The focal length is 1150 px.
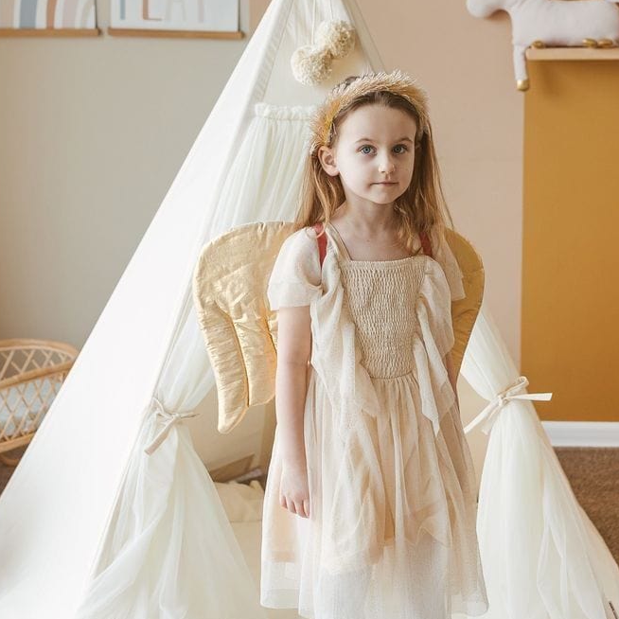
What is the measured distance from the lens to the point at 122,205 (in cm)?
385

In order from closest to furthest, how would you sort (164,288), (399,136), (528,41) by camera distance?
1. (399,136)
2. (164,288)
3. (528,41)

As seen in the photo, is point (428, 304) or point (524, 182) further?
point (524, 182)

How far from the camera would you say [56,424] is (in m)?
2.86

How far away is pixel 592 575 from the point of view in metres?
2.46

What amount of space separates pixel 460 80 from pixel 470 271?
1.68 metres

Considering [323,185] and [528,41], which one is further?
[528,41]

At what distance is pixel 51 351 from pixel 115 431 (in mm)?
1290

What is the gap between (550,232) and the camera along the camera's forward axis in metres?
3.73

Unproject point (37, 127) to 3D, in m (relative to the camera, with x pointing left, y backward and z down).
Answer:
(0.89, -3.81, -0.60)

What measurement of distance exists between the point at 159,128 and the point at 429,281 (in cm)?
201

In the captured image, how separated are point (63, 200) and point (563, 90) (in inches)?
65.9

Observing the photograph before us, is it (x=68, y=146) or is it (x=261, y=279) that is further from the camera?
(x=68, y=146)

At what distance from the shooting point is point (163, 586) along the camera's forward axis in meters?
2.35

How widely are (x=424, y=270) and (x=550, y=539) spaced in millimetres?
787

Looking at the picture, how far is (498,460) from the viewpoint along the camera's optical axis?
2.51 metres

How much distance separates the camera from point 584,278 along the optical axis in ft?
12.3

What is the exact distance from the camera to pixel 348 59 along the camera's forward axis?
97.9 inches

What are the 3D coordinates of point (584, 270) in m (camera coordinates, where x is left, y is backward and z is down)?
(-0.90, -3.75, -0.13)

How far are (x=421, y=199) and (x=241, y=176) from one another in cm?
50

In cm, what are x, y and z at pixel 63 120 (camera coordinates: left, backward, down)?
(80, -380, -62)

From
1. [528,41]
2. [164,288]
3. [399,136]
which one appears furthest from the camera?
[528,41]

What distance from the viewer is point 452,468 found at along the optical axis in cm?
203
